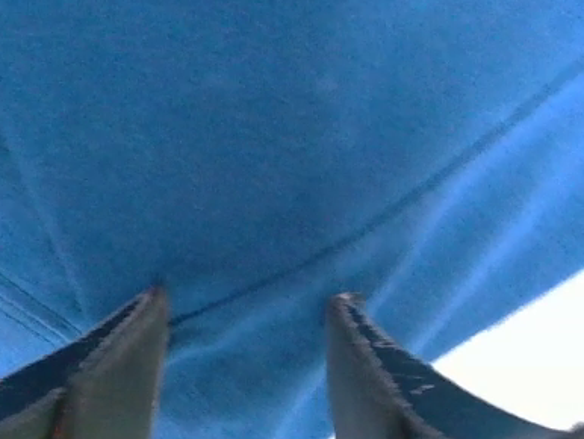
camera depth of the navy cloth located at (285, 97):
0.13 metres
point-to-point distance the spot at pixel (186, 391)–the navy cloth located at (285, 97):
0.09 metres
depth at the spot at pixel (251, 124):
0.13 metres
range delta the spot at pixel (395, 295) minus the spot at pixel (369, 68):
0.03 metres
